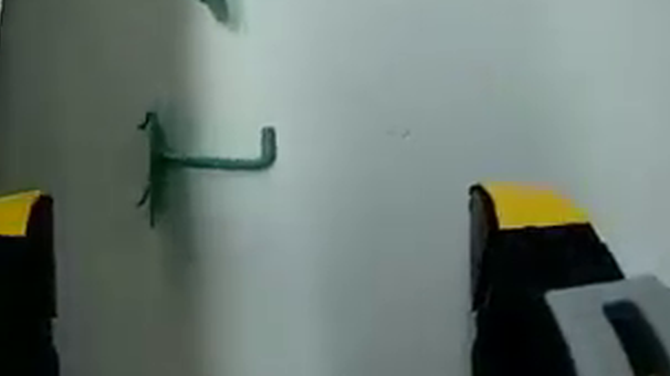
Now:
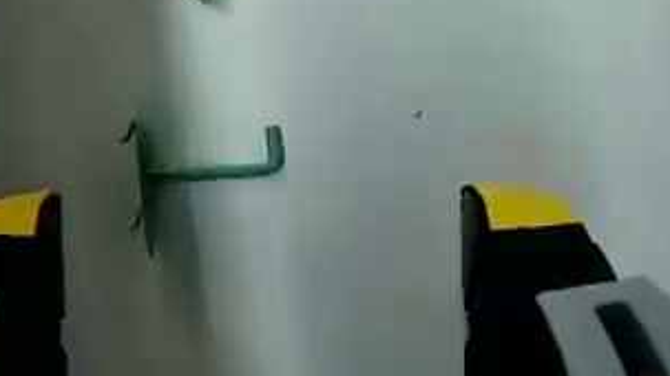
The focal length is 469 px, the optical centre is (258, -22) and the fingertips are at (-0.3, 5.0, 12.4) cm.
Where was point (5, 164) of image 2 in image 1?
[31, 147]
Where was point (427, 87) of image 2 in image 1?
[417, 108]
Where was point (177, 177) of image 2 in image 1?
[184, 163]
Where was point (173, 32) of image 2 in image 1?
[191, 44]
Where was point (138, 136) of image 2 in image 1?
[153, 124]
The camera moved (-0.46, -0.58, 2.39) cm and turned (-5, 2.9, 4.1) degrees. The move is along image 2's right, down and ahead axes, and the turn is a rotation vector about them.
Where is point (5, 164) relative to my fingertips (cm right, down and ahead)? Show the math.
In image 1: (31, 147)
Lens distortion: too large to triangulate
Depth ≈ 13.4 cm
Right of the camera ≈ -8.6 cm
Down from the camera ≈ 6.4 cm
Offset = (right, down, depth) - fingertips = (-8.6, 6.4, 13.4) - (-0.3, 5.0, 12.4) = (-8.3, 1.4, 1.0) cm
Would the fingertips close on that exact spot? no
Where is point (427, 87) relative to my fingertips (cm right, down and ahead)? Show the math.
In image 1: (417, 108)
Lens distortion: large, but it has little effect on this depth
With the camera's turn undone = (417, 108) rotated by (5, -2.9, -4.1) degrees = (395, 53)
Shift in y = 53 - 87 = -34 px
Pixels from centre = 53 - (-22) = 75 px
Depth = (focal length × move down - pixels from centre × move ahead) / shift = (469 × (-0.58) - 75 × 2.39) / (-34) = (-272.02 - 179.25) / (-34) = -451.27 / (-34) = 13.3 cm
Right of the camera ≈ 5.1 cm
Down from the camera ≈ 3.3 cm
Offset = (right, down, depth) - fingertips = (5.1, 3.3, 13.3) - (-0.3, 5.0, 12.4) = (5.4, -1.7, 0.9) cm
Would the fingertips close on that exact spot? no
